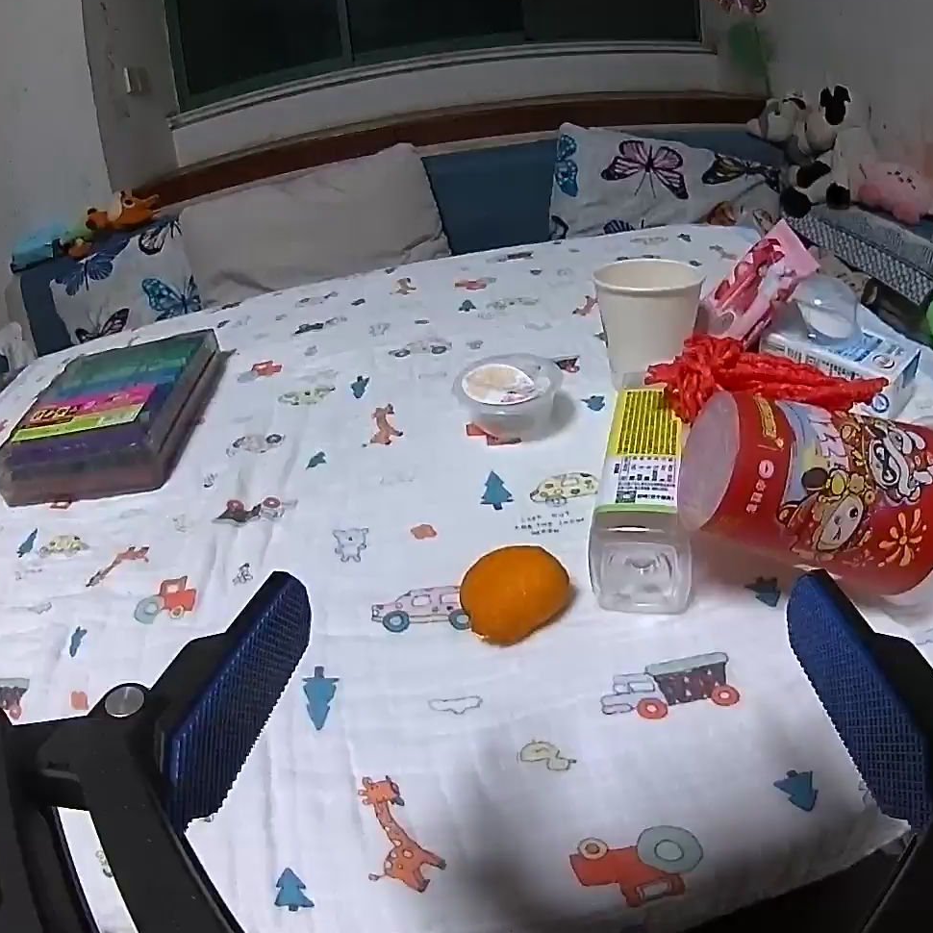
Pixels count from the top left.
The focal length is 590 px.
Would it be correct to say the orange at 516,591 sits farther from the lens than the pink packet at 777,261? no
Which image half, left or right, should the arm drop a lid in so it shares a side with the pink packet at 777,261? right
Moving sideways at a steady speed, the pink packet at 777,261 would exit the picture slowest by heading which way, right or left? left
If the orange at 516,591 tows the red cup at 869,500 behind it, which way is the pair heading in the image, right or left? left
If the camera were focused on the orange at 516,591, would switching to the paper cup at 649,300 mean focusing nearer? no
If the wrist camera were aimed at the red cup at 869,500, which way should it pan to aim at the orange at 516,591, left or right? left
